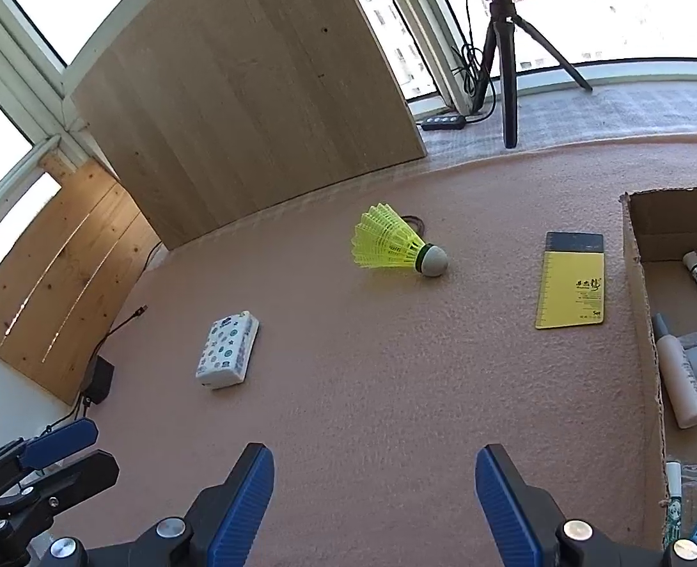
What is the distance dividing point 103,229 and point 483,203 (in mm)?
745

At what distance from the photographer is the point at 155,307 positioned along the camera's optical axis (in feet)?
2.04

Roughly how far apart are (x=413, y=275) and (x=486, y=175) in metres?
0.15

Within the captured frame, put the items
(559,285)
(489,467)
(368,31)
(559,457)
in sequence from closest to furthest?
(489,467), (559,457), (559,285), (368,31)

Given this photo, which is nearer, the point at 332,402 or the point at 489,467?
the point at 489,467

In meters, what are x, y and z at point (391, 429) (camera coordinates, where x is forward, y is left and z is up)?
(0.260, -0.029, -0.101)

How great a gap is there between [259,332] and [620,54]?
65.0 centimetres

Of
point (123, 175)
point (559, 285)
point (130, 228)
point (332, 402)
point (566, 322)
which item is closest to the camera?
point (566, 322)

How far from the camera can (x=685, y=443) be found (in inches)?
5.77

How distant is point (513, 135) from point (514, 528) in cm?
44.7

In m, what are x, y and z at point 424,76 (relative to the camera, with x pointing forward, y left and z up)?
(0.562, -0.113, 0.335)

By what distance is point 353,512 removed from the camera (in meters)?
0.23

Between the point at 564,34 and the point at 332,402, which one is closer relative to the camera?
the point at 332,402

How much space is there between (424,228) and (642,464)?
29.1 centimetres

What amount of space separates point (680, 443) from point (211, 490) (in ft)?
0.76

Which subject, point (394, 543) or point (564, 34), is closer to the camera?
point (394, 543)

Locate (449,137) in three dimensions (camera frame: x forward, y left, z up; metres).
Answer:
(0.506, -0.133, 0.205)

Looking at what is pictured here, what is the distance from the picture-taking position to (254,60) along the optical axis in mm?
472

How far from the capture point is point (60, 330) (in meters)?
0.60

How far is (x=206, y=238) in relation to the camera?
0.69 metres

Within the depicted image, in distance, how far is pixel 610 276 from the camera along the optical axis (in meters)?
0.25

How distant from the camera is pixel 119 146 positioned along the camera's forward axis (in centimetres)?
62.9

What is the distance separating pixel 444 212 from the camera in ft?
1.29
